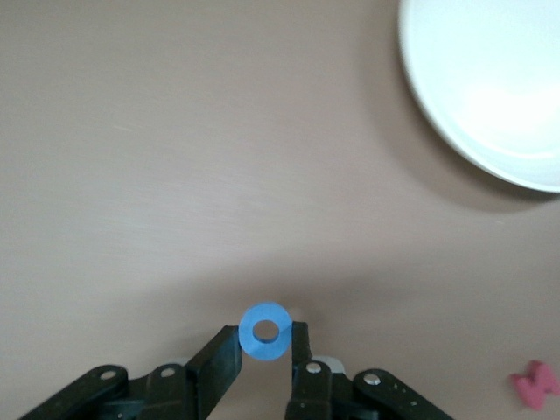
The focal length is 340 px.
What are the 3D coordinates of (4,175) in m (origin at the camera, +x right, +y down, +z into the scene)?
(-0.163, -0.023, 0.198)

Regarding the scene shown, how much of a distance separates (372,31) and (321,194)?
4.79 inches

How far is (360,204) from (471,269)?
8.7 centimetres

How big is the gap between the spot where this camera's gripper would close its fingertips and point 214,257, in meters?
0.064

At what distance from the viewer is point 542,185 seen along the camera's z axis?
205mm

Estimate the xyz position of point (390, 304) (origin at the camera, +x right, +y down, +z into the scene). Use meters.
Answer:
(0.069, 0.058, 0.217)

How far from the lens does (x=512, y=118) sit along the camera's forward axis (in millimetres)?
233

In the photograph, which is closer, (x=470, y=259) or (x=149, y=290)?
(x=149, y=290)

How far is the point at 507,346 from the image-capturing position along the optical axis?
222 mm

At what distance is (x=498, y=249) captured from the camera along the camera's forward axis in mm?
229

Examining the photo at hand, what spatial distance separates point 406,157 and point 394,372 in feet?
0.456

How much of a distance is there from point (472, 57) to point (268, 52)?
5.60 inches

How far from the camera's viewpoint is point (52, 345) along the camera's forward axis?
191 millimetres

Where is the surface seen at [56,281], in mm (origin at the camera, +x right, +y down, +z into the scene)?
(-131, 39, 195)

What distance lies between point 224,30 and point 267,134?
0.076m

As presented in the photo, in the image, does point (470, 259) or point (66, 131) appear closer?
point (66, 131)

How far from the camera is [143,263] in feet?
0.663

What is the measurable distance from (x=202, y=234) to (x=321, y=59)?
0.142 meters

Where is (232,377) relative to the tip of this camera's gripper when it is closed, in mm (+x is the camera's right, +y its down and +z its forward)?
(-13, 13, -10)

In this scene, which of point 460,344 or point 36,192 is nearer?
point 36,192

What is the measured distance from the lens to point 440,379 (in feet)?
0.706

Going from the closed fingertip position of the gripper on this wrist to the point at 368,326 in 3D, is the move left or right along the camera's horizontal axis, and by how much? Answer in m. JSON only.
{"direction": "right", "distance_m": 0.065}

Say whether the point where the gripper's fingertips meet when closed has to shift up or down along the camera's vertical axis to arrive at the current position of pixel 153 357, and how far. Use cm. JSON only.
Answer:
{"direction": "down", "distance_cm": 2.2}

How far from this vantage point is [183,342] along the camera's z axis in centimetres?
20.0

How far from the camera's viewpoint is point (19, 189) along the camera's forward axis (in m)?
0.198
